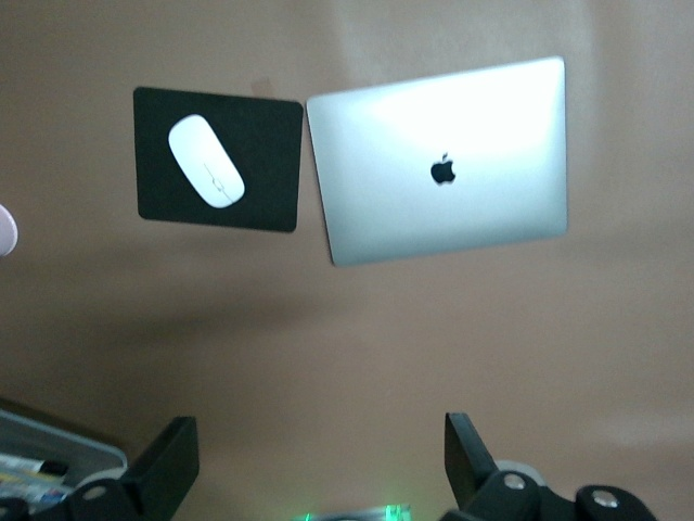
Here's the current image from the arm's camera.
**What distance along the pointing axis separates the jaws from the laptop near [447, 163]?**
0.361 m

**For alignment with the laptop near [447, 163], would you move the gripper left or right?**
Right

